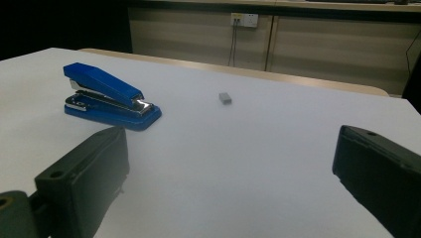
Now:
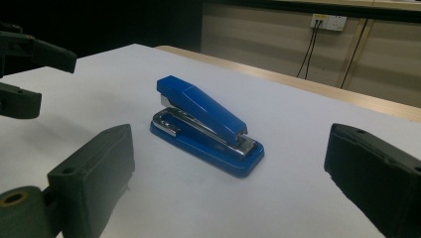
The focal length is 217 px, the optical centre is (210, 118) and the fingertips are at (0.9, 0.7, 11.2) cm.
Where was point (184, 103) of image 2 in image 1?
[88, 82]
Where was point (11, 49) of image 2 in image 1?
out of view
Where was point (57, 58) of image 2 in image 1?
out of view
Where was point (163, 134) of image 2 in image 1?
[75, 111]
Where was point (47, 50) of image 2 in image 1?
out of view
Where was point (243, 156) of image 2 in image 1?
[140, 114]
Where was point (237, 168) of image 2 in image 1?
[136, 123]
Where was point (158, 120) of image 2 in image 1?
[70, 101]
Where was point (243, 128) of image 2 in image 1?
[139, 94]
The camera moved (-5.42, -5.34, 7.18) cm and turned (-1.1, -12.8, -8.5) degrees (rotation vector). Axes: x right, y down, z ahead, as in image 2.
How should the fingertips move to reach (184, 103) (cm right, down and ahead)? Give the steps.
Match in image 1: (88, 82)
Lens distortion: small
Without the rotation = (88, 82) rotated by (1.1, 12.8, 8.5) degrees = (151, 68)
Shift in y = 68 - 103 = -35 px
Pixels from centre = 68 - 118 = -50 px
Depth = (focal length · move down - pixels from centre · move ahead) / shift = (217 · (-5.34) - (-50) · 7.18) / (-35) = (-1158.78 - (-359)) / (-35) = -799.78 / (-35) = 22.9 cm
Right of the camera = (x - centre x) · depth / focal length = (184 - 210) · 22.9 / 217 = -2.7 cm
Down from the camera = (y - centre y) · depth / focal length = (103 - 118) · 22.9 / 217 = -1.6 cm
Offset = (right, down, depth) - fingertips = (-2.7, -1.6, 22.9) - (0.9, 0.7, 11.2) = (-3.6, -2.3, 11.7) cm
Is that point where the fingertips would close? no
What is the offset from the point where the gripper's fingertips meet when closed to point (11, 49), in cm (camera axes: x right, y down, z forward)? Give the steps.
Match in image 1: out of view, so can't triangulate
Depth by eye ≈ 20.7 cm
Right of the camera ≈ -19.2 cm
Down from the camera ≈ -6.7 cm
Offset = (right, down, depth) - fingertips = (-19.2, -6.7, 20.7) - (0.9, 0.7, 11.2) = (-20.1, -7.4, 9.5) cm
Is that point where the fingertips would close? no
